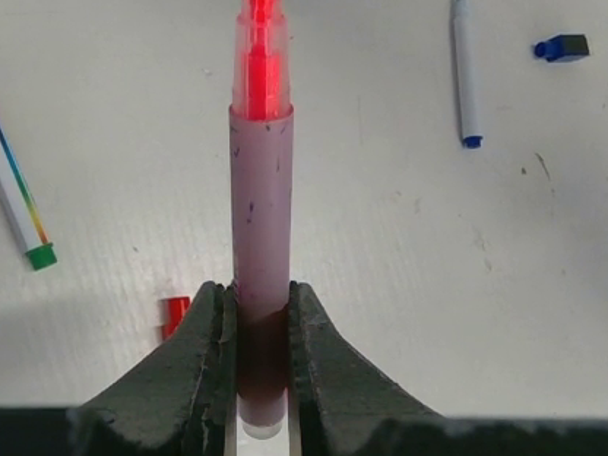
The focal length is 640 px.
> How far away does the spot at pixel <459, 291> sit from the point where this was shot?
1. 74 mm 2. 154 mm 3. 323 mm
3
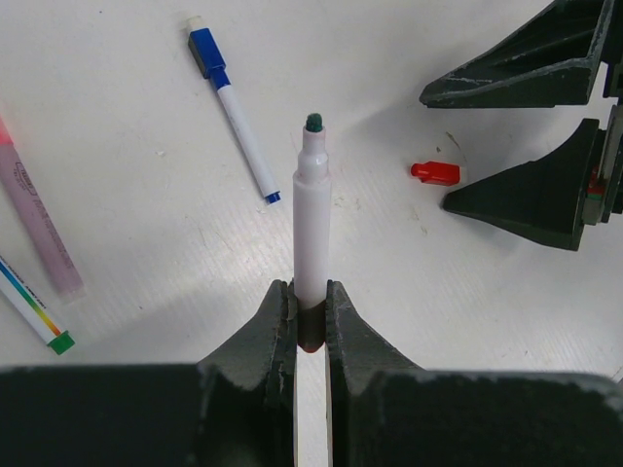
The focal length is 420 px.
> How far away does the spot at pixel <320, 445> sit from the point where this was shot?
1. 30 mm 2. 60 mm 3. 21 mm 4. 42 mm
2
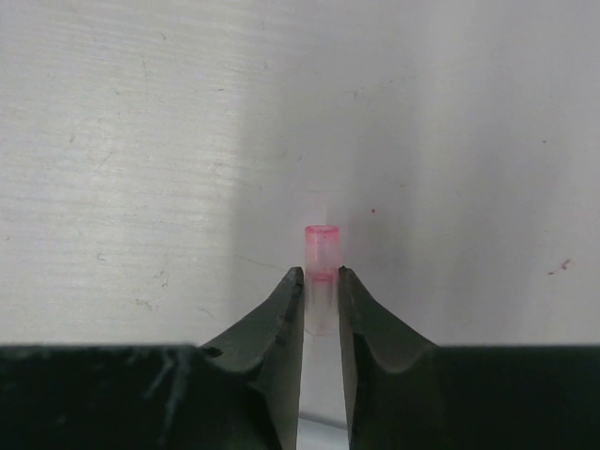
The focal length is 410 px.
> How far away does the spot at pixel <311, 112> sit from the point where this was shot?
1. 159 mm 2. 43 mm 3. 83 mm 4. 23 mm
1
